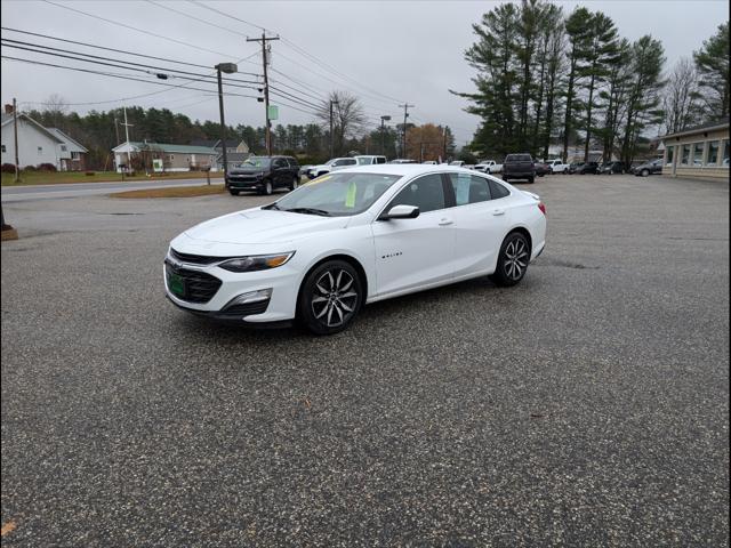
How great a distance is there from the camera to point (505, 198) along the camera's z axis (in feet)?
18.5

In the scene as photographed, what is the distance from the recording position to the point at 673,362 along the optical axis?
135 inches

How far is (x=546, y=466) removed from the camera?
2283mm

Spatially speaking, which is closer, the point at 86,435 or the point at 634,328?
the point at 86,435

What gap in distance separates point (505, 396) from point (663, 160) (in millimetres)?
47717

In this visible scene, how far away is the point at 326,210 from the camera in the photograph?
453 cm

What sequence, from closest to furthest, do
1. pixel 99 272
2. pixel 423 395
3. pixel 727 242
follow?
1. pixel 727 242
2. pixel 423 395
3. pixel 99 272

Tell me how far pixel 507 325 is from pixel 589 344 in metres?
0.70

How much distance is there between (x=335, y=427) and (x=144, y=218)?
1239cm

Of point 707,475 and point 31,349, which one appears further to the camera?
point 31,349

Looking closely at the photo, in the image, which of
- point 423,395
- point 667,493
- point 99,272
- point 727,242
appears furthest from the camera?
point 99,272

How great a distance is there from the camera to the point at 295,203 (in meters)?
4.92

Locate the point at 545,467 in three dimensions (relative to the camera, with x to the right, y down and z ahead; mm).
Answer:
(808, 870, 2275)

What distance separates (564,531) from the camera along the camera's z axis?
1.86 m

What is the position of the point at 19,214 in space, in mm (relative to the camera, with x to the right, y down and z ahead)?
(-9569, -1661, 14023)

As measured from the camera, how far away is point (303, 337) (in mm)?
4031

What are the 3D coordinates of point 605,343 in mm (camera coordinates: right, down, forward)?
(1839, 529, 3873)

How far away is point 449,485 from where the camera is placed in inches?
85.0

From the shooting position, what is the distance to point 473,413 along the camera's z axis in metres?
2.80

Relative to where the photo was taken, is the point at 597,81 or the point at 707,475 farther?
the point at 597,81

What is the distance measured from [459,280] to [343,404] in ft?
8.25

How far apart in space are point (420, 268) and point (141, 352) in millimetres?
2427

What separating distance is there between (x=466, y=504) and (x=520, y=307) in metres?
3.11
